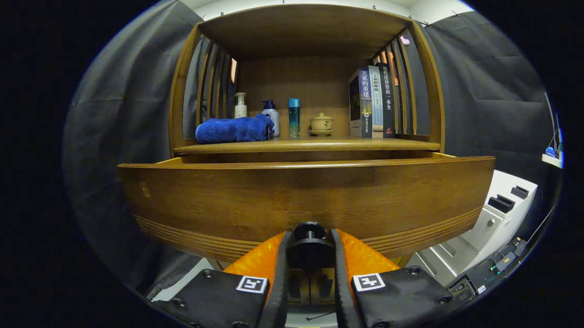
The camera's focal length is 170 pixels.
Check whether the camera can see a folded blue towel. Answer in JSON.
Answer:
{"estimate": true}
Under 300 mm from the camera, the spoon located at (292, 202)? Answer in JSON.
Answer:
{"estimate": null}
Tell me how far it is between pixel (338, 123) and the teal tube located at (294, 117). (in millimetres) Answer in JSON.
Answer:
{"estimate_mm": 179}
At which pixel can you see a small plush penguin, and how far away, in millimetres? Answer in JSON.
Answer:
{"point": null, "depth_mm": null}
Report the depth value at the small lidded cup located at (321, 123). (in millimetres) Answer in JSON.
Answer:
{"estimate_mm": 539}
